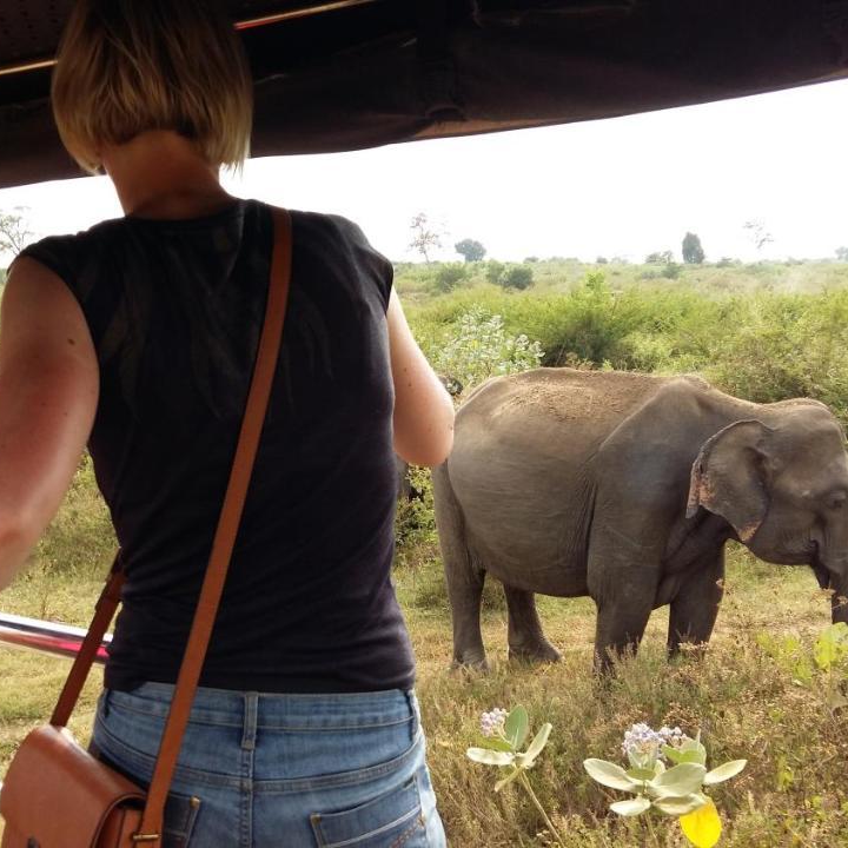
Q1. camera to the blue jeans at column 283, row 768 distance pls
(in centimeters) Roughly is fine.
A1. 181 centimeters.

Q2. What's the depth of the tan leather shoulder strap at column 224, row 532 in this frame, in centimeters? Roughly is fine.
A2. 176 centimeters.

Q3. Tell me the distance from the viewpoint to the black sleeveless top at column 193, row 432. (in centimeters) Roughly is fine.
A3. 178 centimeters.

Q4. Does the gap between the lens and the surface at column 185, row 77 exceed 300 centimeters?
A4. No.

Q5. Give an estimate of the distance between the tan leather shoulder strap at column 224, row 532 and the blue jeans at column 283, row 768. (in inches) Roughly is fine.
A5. 11 inches.

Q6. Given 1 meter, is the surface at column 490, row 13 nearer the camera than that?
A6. No.

